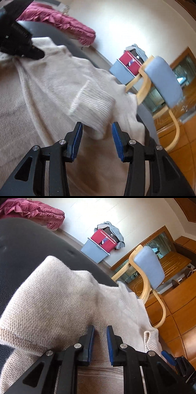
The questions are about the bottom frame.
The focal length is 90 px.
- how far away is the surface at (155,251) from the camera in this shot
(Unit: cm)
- 228.9 cm
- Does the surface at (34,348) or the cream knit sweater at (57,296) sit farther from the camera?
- the cream knit sweater at (57,296)
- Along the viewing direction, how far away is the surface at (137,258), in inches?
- 25.1 in
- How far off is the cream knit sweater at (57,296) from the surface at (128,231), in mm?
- 2457 mm
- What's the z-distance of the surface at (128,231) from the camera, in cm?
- 180.9 cm
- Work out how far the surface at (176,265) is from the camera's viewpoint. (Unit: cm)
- 164.4 cm
